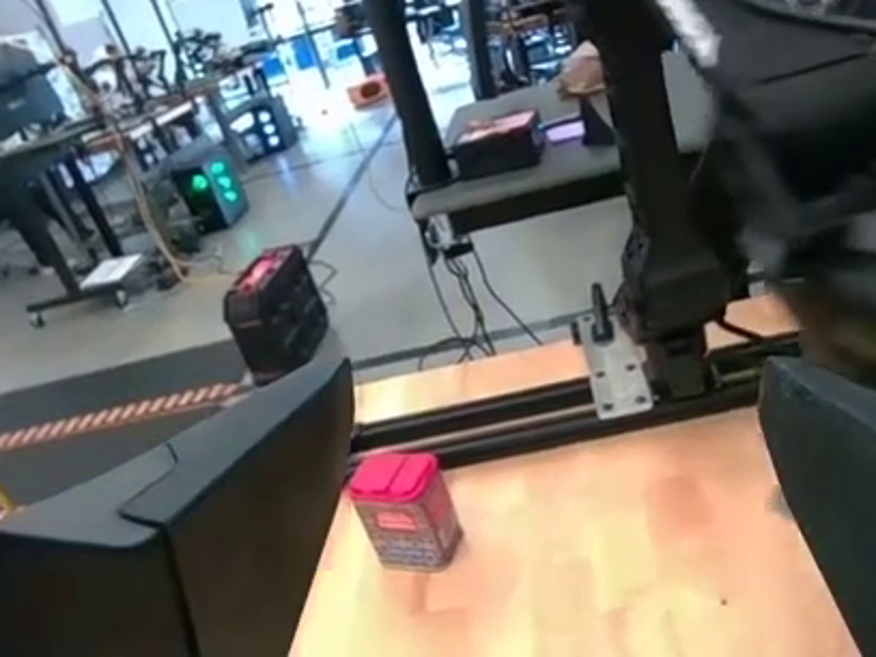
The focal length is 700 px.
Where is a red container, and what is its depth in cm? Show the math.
Position in the image: (399, 494)
Edge pixels: (386, 455), (425, 569)
Size in the image = sqrt((425 - 386)**2 + (569 - 455)**2) = 120 px
True size ~ 9.5 cm
Distance = focal length * true size / size in the image = 700 * 9.5 / 120 = 55.4 cm
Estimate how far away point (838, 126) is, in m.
0.29
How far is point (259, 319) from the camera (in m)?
2.58
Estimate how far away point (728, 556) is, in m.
0.49
